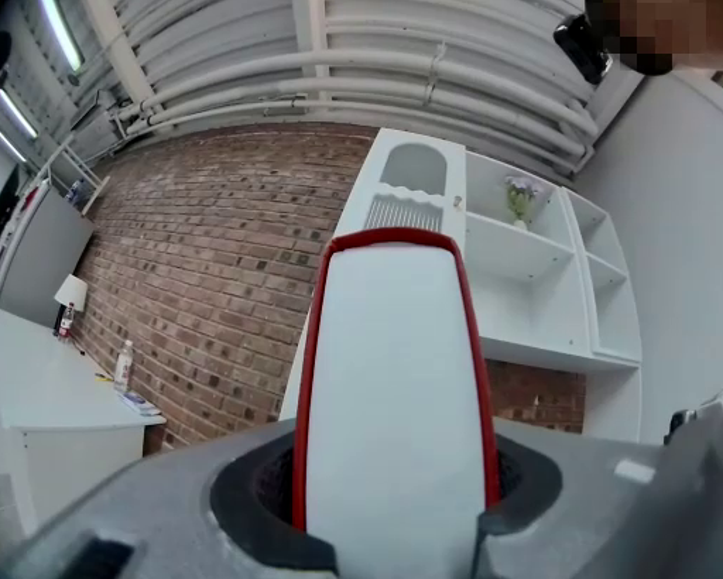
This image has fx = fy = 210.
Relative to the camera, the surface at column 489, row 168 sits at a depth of 639 millimeters.
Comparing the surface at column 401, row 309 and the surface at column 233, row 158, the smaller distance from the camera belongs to the surface at column 401, row 309.
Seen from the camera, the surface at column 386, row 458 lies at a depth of 55 millimeters.
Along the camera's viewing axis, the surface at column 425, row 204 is 515 millimeters out.
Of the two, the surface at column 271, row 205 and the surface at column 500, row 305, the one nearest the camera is the surface at column 500, row 305.
